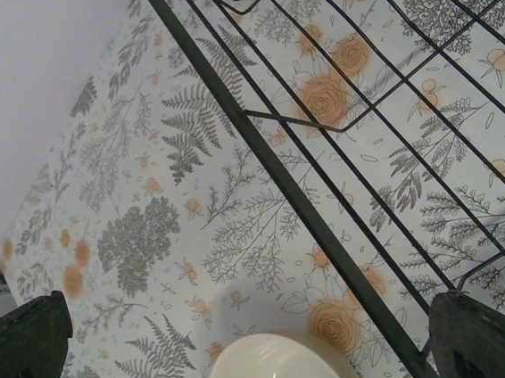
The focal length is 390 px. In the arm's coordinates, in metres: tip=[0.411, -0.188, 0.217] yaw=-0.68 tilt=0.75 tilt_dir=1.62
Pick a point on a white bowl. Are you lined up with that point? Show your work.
White bowl: pixel (270, 360)
Spot straight below the gripper: (405, 245)
Gap right in the picture ~ -0.096 m
Gap up in the picture ~ -0.089 m
Picture right, in the arm's axes = (cos(yaw), sin(yaw)) = (cos(-0.68), sin(-0.68)) = (0.778, -0.629)
Picture up, in the arm's axes = (-sin(yaw), cos(yaw)) = (0.629, 0.778)
Move = gap right * picture right + gap up * picture up = -0.096 * (0.778, -0.629) + (-0.089) * (0.629, 0.778) = (-0.131, -0.009) m
Target = tip + move = (0.411, -0.188) + (-0.131, -0.009) = (0.280, -0.197) m
Distance to move = sqrt((-0.131)**2 + (-0.009)**2) = 0.131 m
Lined up (within 0.02 m)? 0.131 >= 0.02, so no
